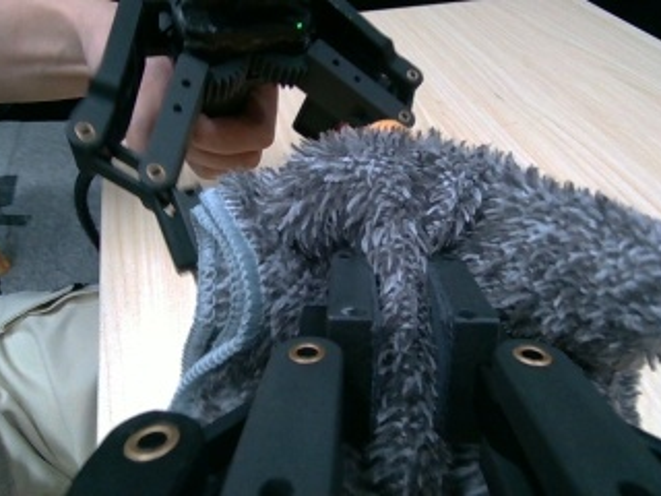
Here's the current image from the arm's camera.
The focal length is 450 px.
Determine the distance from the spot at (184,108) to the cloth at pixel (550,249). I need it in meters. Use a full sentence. The estimated distance from the cloth at pixel (550,249) to the spot at (184,108) is 0.116m.
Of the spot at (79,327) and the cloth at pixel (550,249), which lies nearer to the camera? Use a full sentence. For the spot at (79,327) versus the cloth at pixel (550,249), closer to the camera is the cloth at pixel (550,249).
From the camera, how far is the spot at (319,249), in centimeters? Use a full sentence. The spot at (319,249) lies at roughly 9.7cm from the camera.
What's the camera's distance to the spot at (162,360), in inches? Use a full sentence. Looking through the camera, the spot at (162,360) is about 9.1in away.
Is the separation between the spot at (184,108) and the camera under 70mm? no
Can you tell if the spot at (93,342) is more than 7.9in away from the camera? yes
